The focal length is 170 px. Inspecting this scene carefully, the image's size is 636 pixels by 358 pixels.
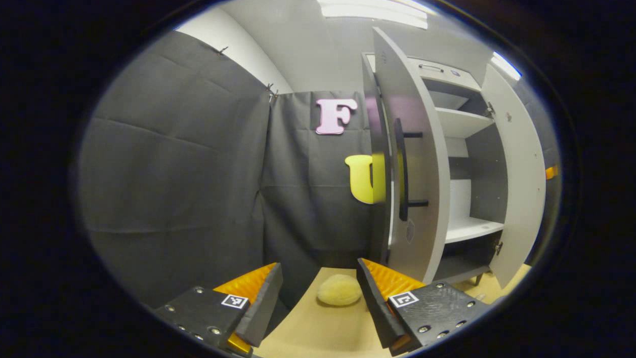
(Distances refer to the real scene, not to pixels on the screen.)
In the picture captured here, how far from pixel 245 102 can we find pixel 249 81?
206mm

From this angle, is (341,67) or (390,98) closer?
(390,98)

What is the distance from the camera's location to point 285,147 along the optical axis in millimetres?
954

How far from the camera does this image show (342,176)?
89.6 centimetres

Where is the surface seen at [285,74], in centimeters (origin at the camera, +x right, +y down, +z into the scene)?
(-52.6, -195.7, 210.1)

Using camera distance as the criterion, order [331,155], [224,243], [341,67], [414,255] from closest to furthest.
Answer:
[414,255]
[224,243]
[331,155]
[341,67]

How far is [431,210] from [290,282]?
1.045 metres

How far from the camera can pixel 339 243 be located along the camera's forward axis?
84.0cm

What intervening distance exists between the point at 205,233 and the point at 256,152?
1.916ft

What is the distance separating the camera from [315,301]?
17.88 inches

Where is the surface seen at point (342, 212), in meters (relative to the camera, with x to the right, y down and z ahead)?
(0.133, 0.210, 0.858)

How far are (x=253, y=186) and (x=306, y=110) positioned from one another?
2.175 feet

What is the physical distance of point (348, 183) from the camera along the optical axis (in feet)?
2.900

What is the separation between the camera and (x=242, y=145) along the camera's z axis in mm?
784

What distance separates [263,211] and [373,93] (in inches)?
33.25

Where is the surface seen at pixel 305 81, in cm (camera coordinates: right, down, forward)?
(-21.0, -194.3, 237.1)

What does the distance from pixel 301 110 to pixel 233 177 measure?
0.679m

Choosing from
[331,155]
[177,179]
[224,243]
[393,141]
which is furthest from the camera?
[331,155]

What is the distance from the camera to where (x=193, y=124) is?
489 millimetres

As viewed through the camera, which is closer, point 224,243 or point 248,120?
point 224,243

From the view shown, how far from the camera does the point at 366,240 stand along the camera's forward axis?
81.9 centimetres

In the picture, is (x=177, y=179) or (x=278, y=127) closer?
(x=177, y=179)

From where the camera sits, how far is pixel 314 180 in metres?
0.902
